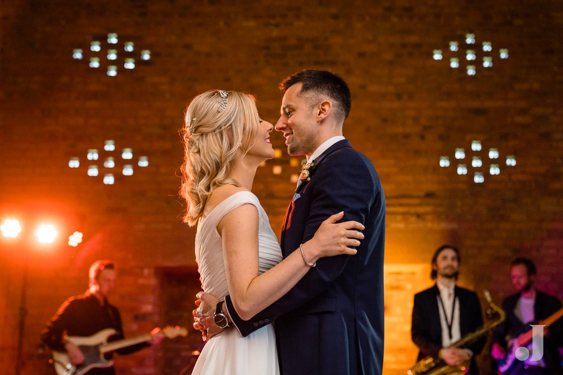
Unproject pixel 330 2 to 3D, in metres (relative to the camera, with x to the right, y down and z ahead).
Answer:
(0.55, -2.07, 6.48)

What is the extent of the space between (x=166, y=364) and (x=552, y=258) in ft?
13.7

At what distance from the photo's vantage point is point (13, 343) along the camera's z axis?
5.89 metres

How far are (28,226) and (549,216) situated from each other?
17.9 ft

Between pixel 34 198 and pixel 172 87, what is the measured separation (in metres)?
1.88

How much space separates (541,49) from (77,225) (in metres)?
5.39

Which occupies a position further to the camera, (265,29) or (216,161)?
(265,29)

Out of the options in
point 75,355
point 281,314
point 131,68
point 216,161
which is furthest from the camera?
point 131,68

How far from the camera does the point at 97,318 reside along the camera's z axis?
5.62m

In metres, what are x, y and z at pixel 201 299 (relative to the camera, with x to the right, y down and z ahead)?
(-0.32, 0.45, 2.30)

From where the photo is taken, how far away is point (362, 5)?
6.49 metres

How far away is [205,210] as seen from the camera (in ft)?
7.52

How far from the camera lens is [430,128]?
627 centimetres

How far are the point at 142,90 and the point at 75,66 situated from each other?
80cm

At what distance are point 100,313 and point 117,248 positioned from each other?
2.31 feet

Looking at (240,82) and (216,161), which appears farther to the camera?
(240,82)

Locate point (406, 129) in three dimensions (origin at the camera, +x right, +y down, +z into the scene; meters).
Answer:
(1.35, -0.63, 6.27)

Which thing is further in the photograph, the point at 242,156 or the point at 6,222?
the point at 6,222

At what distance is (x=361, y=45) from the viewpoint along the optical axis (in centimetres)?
642

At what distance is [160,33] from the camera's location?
6453 millimetres

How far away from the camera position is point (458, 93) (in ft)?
20.7

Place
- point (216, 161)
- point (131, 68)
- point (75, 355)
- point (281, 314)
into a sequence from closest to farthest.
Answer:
point (281, 314), point (216, 161), point (75, 355), point (131, 68)

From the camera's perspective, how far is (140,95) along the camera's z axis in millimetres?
6359
